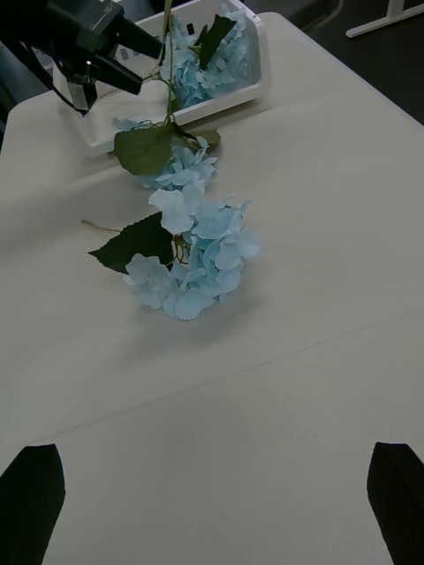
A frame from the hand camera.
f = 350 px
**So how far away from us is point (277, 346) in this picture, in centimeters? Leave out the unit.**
36.7

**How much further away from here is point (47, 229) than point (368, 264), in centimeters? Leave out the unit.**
17.0

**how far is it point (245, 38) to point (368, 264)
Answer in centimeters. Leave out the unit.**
47.8

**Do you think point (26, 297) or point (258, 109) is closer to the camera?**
point (26, 297)

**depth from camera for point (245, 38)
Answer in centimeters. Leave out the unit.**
60.8

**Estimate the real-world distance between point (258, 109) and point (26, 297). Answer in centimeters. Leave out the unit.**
51.1

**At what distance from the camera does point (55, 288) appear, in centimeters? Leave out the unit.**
48.8

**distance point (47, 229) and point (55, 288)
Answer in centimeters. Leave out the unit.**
13.5

